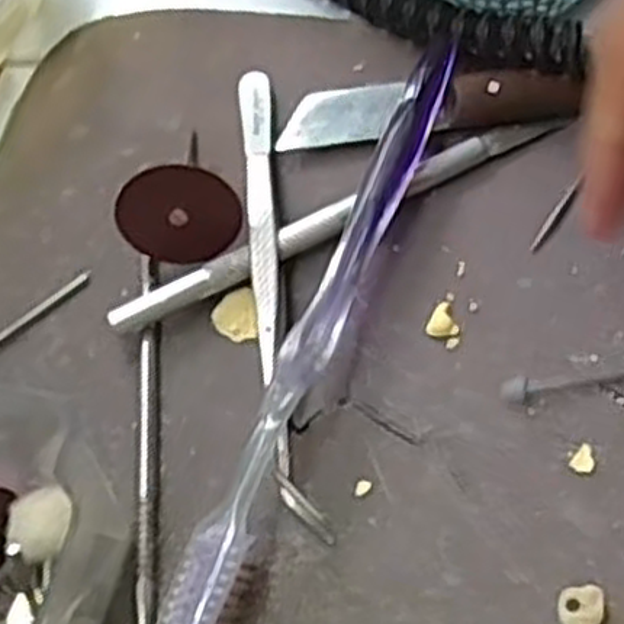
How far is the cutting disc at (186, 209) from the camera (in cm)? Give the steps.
Edges: (113, 215), (243, 215)
Physical size ≈ 3.6 cm
Apparent size = 243 − 113 = 130 px
Focal length ≈ 1030 px
Depth = focal length × physical size ÷ apparent size = 1030 × 3.6 ÷ 130 = 28.5 cm
